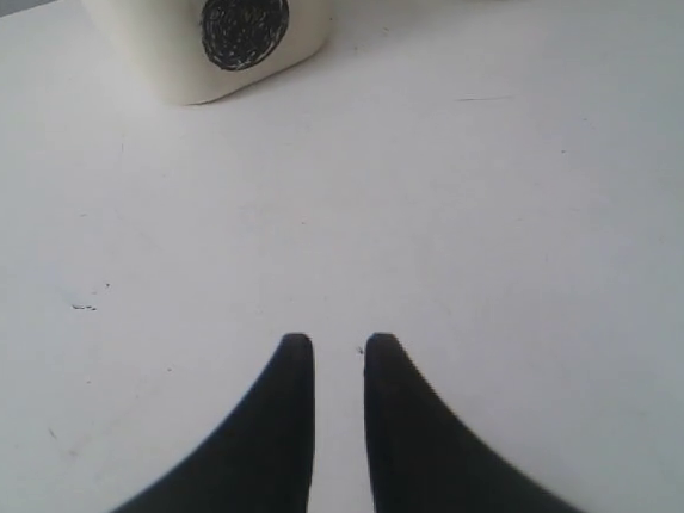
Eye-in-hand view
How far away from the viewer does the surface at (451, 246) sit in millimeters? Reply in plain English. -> Maybe 299 millimeters.
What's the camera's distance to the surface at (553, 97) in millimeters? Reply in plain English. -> The camera is 372 millimeters from the surface at (553, 97).
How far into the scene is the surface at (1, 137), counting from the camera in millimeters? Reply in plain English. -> 432 millimeters from the camera.
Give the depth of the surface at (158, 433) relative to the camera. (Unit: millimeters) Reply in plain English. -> Roughly 248 millimeters from the viewpoint.
